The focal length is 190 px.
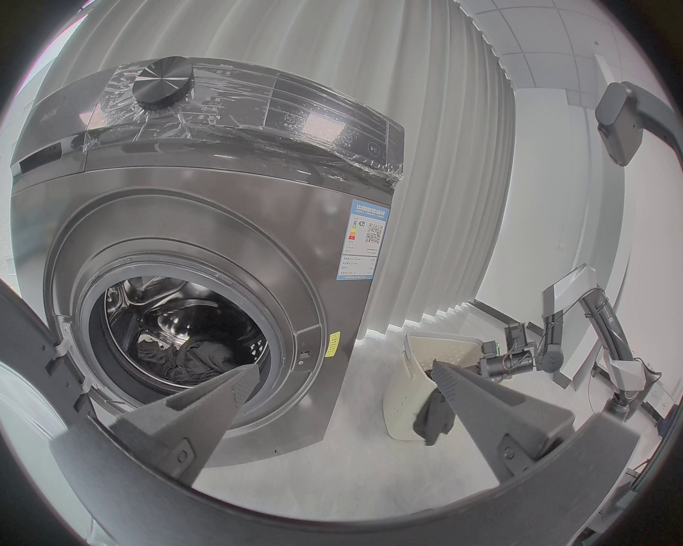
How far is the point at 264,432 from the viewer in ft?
1.020

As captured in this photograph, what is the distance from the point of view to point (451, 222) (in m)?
1.063

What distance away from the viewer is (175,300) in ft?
1.319

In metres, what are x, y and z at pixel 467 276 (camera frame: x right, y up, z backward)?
(1.223, -0.031, -1.558)

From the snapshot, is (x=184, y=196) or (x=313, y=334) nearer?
(x=184, y=196)

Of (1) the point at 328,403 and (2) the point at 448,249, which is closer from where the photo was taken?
(1) the point at 328,403

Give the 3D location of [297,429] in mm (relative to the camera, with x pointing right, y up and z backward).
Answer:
(-107, -393, -368)

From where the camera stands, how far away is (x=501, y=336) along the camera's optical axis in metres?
1.335

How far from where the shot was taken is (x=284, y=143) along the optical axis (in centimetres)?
15.0

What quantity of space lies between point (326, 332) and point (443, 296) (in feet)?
4.671

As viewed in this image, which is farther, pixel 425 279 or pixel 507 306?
pixel 507 306

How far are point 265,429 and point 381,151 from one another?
0.554 m

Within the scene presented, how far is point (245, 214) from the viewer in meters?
0.169

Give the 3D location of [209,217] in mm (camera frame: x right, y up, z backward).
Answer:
(-129, 55, -155)

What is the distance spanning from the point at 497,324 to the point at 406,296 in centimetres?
138.5

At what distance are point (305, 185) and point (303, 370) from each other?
0.965ft

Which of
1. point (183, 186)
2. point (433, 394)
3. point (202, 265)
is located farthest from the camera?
point (433, 394)

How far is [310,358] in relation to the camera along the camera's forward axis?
0.297m

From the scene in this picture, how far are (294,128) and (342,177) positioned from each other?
7.5 cm

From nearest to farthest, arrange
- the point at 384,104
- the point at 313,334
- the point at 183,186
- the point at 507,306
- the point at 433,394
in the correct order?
the point at 183,186
the point at 313,334
the point at 433,394
the point at 384,104
the point at 507,306

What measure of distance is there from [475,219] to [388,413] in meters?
1.491

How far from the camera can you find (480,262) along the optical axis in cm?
165.8

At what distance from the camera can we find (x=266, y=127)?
13.7 cm
